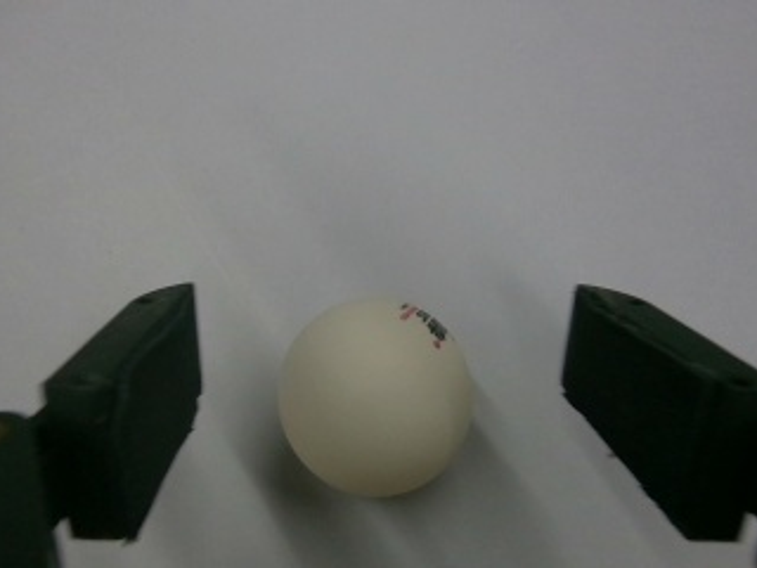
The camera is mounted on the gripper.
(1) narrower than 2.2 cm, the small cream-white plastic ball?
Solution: no
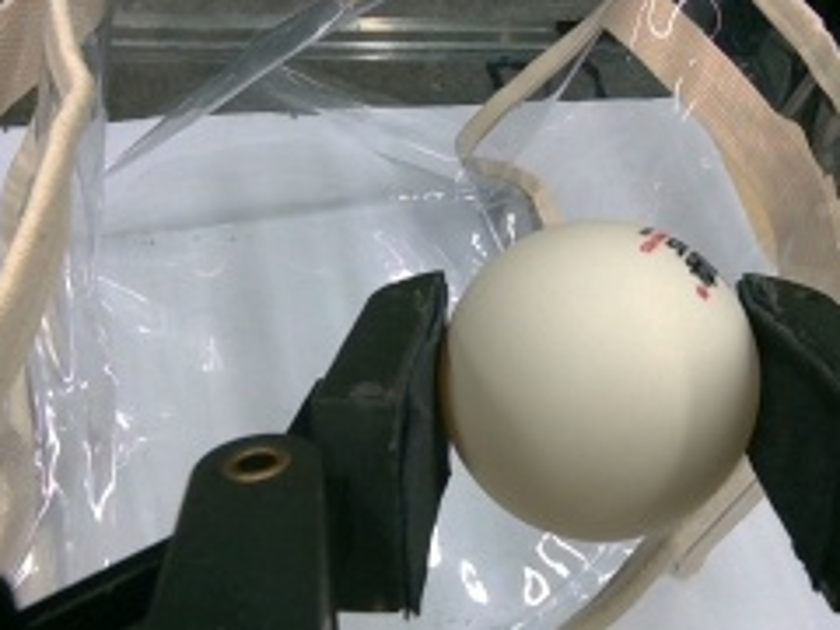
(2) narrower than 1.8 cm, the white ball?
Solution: no
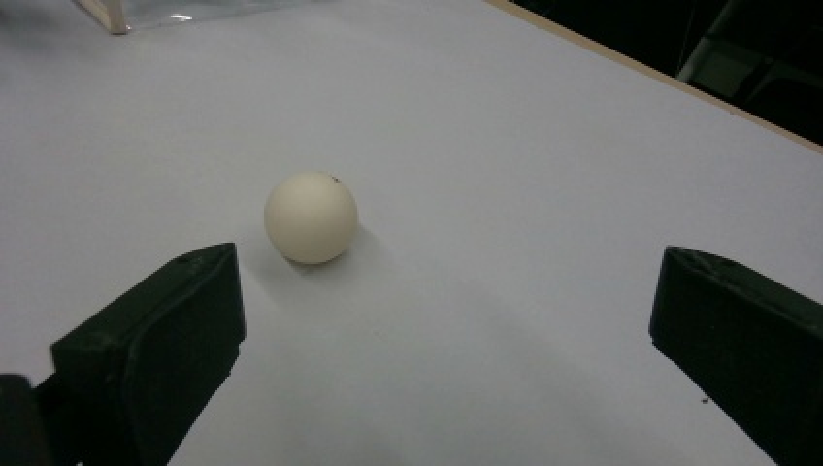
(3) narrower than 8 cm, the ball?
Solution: yes
